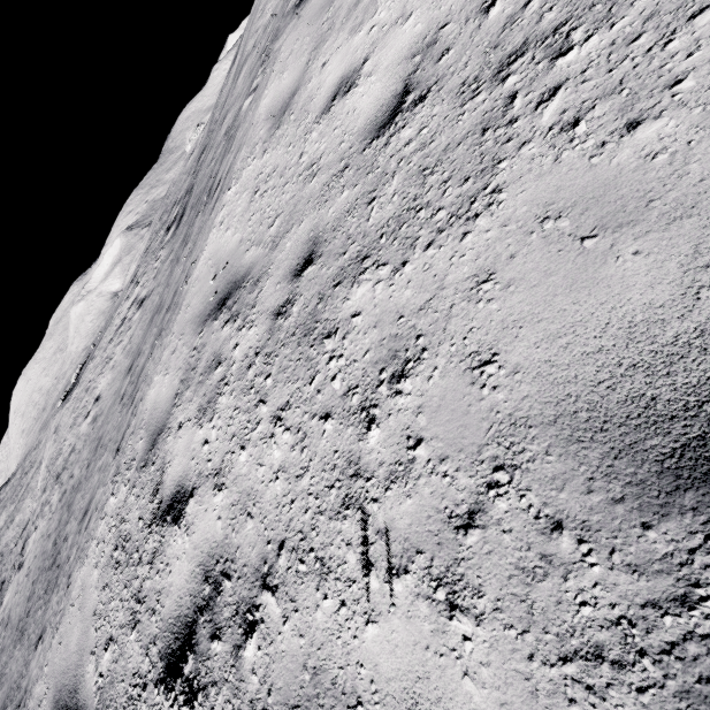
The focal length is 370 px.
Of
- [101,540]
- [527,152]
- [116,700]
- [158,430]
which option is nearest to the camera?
[527,152]

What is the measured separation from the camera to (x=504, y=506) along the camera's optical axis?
1251mm

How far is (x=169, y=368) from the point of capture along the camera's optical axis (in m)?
4.39

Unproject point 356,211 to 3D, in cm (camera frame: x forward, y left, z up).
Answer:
(261, -1, 103)

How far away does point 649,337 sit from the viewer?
1098 millimetres

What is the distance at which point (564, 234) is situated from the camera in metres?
1.42

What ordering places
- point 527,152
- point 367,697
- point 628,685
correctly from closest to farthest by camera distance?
point 628,685 → point 367,697 → point 527,152

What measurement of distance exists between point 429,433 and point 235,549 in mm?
1580

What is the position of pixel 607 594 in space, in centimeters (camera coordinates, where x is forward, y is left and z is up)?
(100, -68, -64)

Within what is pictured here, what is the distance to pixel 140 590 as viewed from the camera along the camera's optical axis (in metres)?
3.12

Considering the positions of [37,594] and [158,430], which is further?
[37,594]

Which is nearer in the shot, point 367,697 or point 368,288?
point 367,697

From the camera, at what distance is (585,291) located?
4.18 feet

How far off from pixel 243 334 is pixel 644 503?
9.36 ft

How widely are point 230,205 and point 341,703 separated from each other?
4844mm

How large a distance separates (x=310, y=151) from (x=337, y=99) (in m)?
0.55

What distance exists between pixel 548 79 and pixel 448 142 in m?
0.56

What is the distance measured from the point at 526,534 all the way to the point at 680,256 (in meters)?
0.98

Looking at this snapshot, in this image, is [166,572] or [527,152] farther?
[166,572]

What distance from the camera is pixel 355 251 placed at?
2.40 metres

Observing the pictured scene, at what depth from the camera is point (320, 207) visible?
3048mm

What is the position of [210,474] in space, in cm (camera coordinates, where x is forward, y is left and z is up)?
(285, 112, -92)

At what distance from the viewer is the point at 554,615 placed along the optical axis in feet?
3.51
